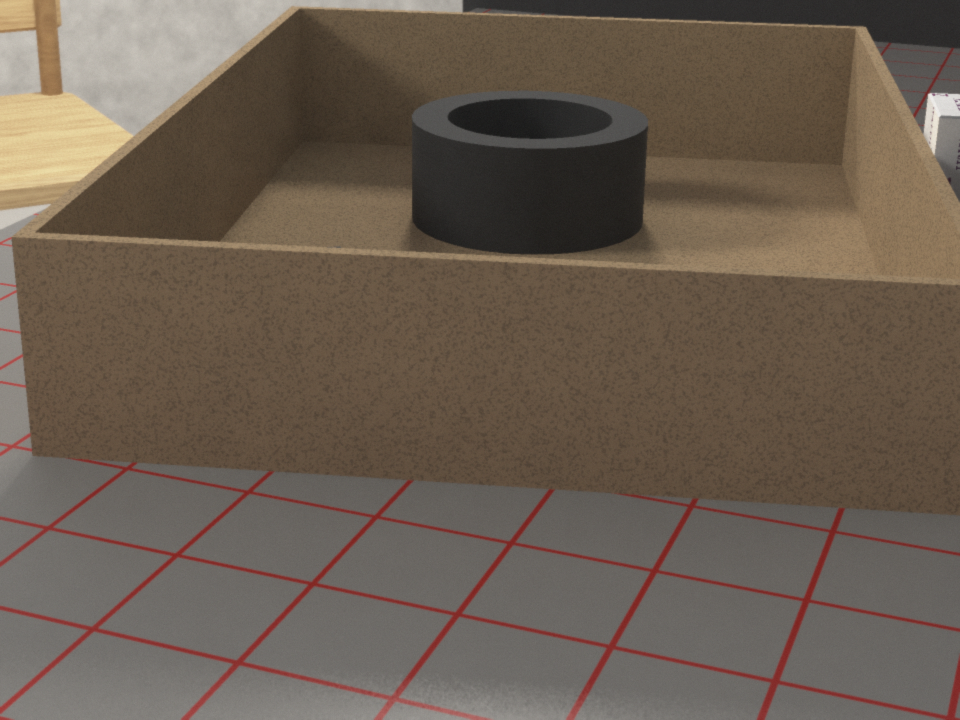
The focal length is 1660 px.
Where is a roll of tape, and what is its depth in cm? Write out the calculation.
Pixel: (528, 174)
Opposite edges: (412, 173), (645, 173)
Size in pixels = 645 − 412 = 233 px
True size ≈ 10.5 cm
Depth = focal length × true size ÷ size in pixels = 1660 × 10.5 ÷ 233 = 74.8 cm
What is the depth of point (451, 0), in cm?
394.0
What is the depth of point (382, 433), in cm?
52.4
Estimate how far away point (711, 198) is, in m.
0.814
